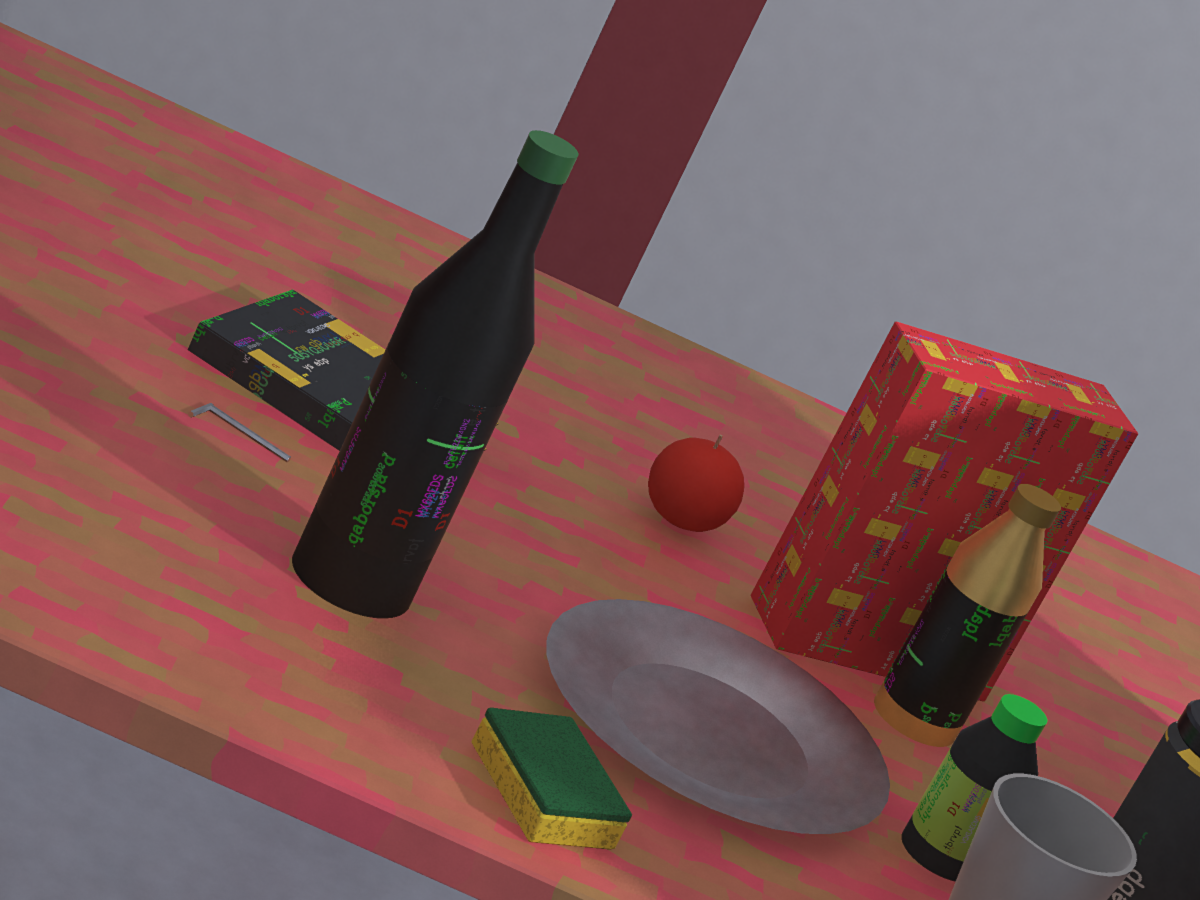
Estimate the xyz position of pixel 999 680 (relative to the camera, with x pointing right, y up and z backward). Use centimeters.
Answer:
(27.0, -15.6, -214.9)

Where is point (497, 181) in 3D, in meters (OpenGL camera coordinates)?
(-0.142, 0.372, -4.404)

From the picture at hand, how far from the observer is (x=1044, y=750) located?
6.846 ft

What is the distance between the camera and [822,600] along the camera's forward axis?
2.04m

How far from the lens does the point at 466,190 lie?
4.42 metres

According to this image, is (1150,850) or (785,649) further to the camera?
(785,649)

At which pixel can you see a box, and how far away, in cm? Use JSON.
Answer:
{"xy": [931, 491], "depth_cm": 201.0}

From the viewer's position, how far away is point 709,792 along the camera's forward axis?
1830 mm

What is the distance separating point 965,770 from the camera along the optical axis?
1.86m

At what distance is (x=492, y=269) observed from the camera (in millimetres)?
1779

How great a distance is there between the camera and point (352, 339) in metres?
2.13

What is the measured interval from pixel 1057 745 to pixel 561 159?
0.59 m

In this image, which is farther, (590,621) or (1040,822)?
(590,621)

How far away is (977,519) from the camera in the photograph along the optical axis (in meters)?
2.03

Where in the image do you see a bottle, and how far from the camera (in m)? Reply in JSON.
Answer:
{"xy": [971, 783], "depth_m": 1.858}

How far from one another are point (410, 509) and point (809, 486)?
1.110 ft

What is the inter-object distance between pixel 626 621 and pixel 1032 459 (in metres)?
0.28

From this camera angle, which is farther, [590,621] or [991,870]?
[590,621]

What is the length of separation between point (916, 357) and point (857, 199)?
7.793 feet
